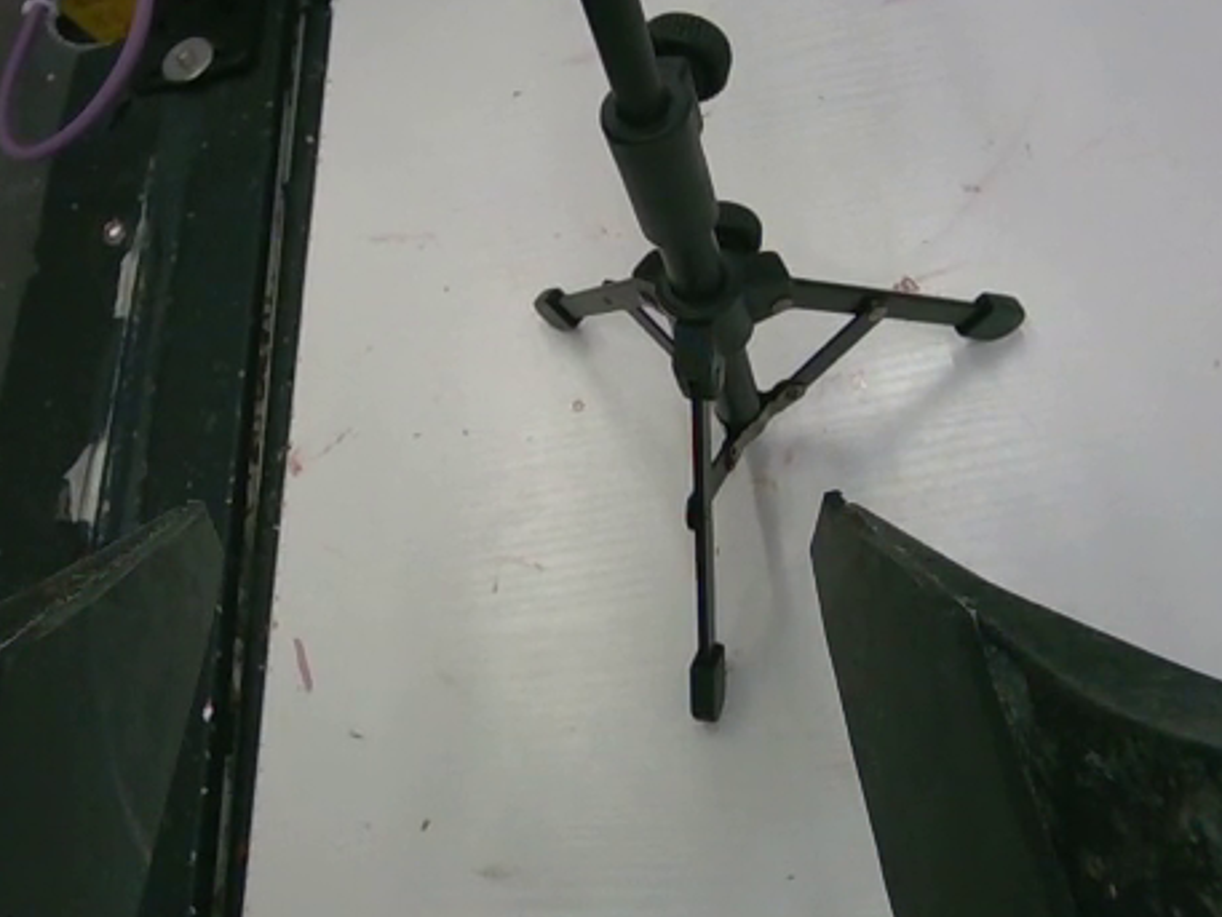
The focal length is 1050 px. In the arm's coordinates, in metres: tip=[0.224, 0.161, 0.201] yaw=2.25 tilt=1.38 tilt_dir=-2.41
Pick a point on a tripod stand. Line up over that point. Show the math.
Tripod stand: pixel (699, 295)
Spot straight below the gripper: (713, 758)
Gap right in the image ~ 0.020 m
Gap up in the image ~ 0.093 m
Image right, in the arm's axes = (cos(yaw), sin(yaw)) = (cos(2.25), sin(2.25)) = (-0.628, 0.778)
Image up, in the arm's axes = (-sin(yaw), cos(yaw)) = (-0.778, -0.628)
Move = gap right * image right + gap up * image up = 0.020 * (-0.628, 0.778) + 0.093 * (-0.778, -0.628) = (-0.085, -0.043) m
Target = tip + move = (0.224, 0.161) + (-0.085, -0.043) = (0.139, 0.118) m
Distance to move = sqrt((-0.085)**2 + (-0.043)**2) = 0.095 m
Lined up before the move (within 0.02 m)? 0.095 >= 0.02, so no
